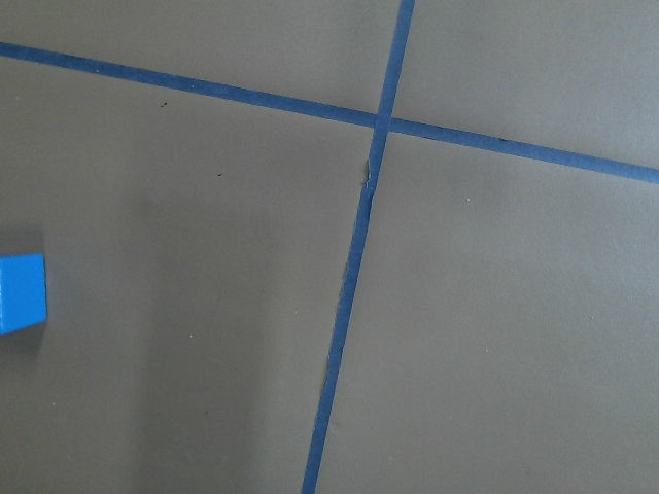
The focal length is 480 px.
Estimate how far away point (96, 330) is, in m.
0.355
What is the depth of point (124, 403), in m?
0.357
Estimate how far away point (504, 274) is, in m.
0.351
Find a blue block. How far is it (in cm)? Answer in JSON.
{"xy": [22, 272], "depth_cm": 32.6}
